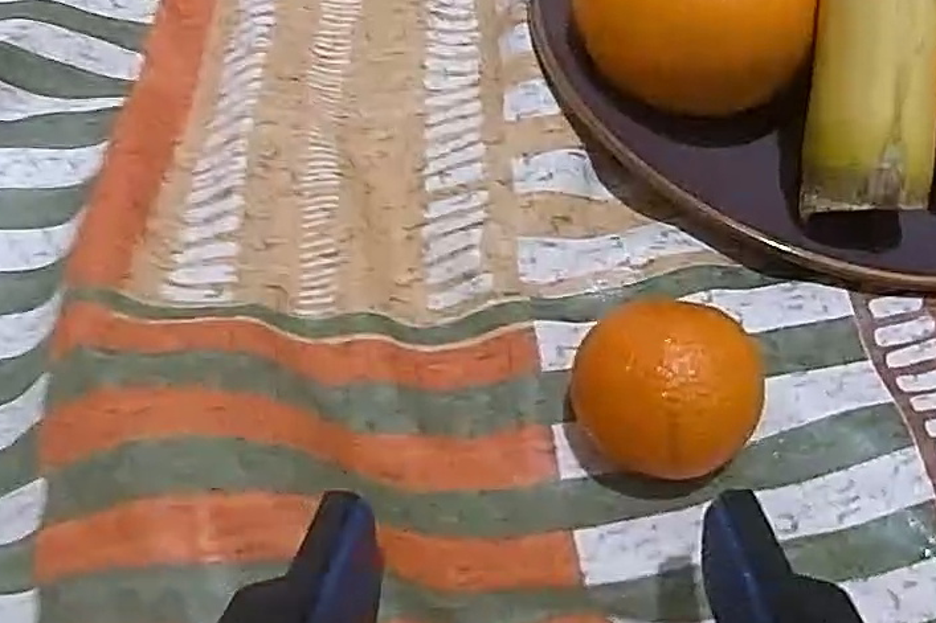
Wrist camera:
Q: The patchwork cloth @ 13,139 is the target. Which way does the purple plate @ 674,172 have to move in the image to reach it, right or left? Return JSON.
A: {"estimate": "left"}
Q: If the robot picked up the small mandarin, which horizontal direction would it need to carry it to reach the patchwork cloth @ 13,139? Return JSON.
A: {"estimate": "left"}
Q: Is the small mandarin over 8 centimeters across? Return JSON.
A: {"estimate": false}
Q: In the photo, compared with the patchwork cloth @ 13,139, is the small mandarin down or up? Return JSON.
A: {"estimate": "down"}
Q: is the small mandarin down or up from the purple plate @ 674,172 in the photo? one word answer
Return JSON.
A: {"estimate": "down"}
